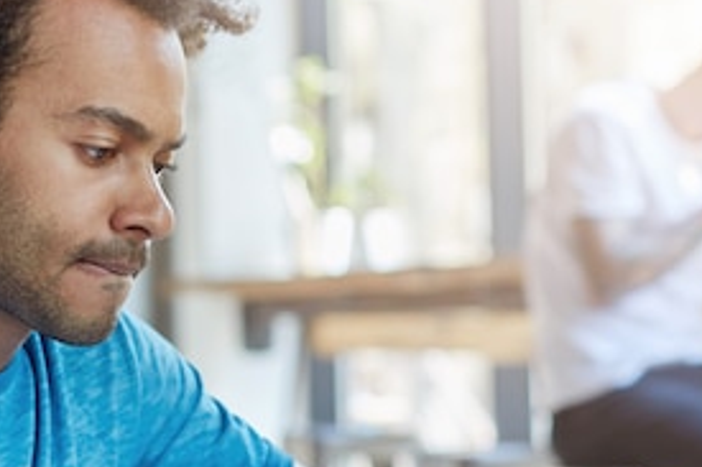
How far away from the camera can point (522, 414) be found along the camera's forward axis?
6.05 metres

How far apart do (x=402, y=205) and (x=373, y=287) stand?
1.17 metres

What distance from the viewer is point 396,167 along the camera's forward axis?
6.71 m

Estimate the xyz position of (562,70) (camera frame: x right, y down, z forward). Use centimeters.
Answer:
(59, -46, 574)

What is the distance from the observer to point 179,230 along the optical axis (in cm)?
736

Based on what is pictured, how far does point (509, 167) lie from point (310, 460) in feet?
4.23

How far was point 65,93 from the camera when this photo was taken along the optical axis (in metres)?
1.48

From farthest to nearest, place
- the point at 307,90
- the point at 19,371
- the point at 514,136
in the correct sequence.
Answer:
the point at 307,90
the point at 514,136
the point at 19,371

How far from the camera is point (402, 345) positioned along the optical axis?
5.96 m

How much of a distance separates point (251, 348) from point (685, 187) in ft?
10.8

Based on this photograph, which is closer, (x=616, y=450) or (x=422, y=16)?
(x=616, y=450)

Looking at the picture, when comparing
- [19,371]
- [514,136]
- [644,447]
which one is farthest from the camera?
[514,136]

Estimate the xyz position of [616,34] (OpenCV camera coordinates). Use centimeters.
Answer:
(71, -53, 546)

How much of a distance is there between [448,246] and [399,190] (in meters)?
0.37

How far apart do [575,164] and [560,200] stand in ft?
0.32

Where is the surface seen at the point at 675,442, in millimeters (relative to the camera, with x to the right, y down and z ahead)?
(615, 397, 3886)

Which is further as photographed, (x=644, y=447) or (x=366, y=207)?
(x=366, y=207)

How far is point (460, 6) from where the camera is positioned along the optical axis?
622cm

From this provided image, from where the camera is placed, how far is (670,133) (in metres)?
4.10

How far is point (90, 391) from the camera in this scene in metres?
1.66

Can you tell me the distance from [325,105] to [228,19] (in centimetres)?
523

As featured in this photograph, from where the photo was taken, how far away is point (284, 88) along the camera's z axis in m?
7.03

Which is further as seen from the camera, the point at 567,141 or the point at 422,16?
the point at 422,16
